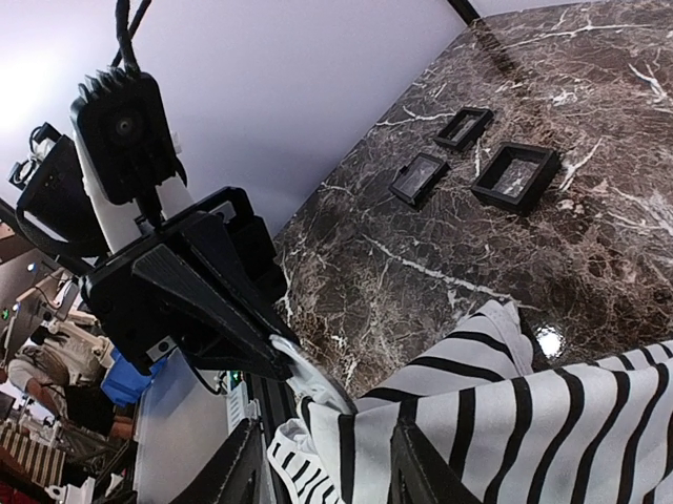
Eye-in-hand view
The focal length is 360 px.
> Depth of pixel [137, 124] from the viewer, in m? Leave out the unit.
0.120
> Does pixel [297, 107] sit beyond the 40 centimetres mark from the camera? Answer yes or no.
Yes
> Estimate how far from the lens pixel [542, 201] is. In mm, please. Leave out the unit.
280
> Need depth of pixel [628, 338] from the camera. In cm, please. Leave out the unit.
16.6
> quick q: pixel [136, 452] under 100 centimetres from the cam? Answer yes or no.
Yes
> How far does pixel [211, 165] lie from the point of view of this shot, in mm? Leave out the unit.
669
